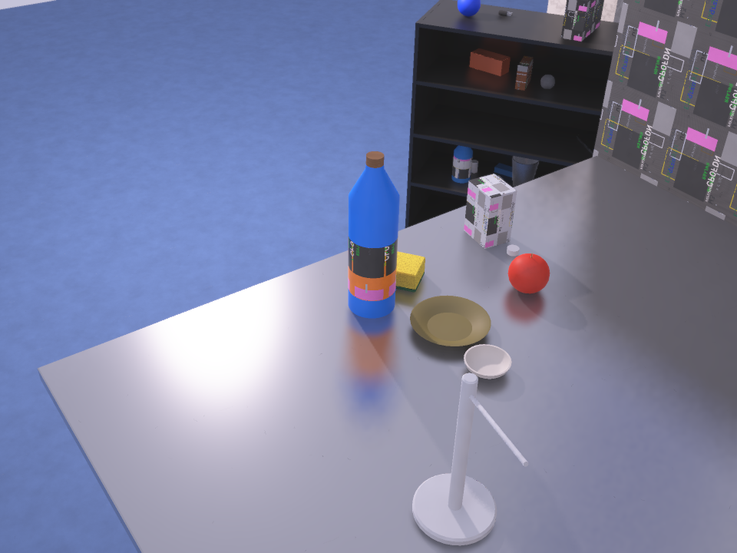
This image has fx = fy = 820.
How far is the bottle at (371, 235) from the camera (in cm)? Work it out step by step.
Real span ≈ 8.5 cm
Edge pixels: (348, 235), (398, 235)
Span in pixels = 398 - 348 = 50 px
Distance = focal length × real span / span in pixels = 820 × 8.5 / 50 = 139.4 cm
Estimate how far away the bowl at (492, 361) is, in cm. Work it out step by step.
Real span ≈ 7.8 cm
Edge pixels: (464, 361), (510, 361)
Span in pixels = 510 - 464 = 46 px
Distance = focal length × real span / span in pixels = 820 × 7.8 / 46 = 139.0 cm
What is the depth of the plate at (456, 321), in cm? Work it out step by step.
Real span ≈ 14.3 cm
Edge pixels: (411, 321), (490, 321)
Span in pixels = 490 - 411 = 79 px
Distance = focal length × real span / span in pixels = 820 × 14.3 / 79 = 148.4 cm
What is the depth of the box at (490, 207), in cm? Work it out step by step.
Real span ≈ 15.5 cm
Edge pixels: (486, 248), (494, 173)
Span in pixels = √((494 - 486)² + (248 - 173)²) = 75 px
Distance = focal length × real span / span in pixels = 820 × 15.5 / 75 = 169.5 cm
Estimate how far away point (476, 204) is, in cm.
167.7
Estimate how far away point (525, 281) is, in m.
1.530
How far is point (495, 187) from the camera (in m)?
1.657
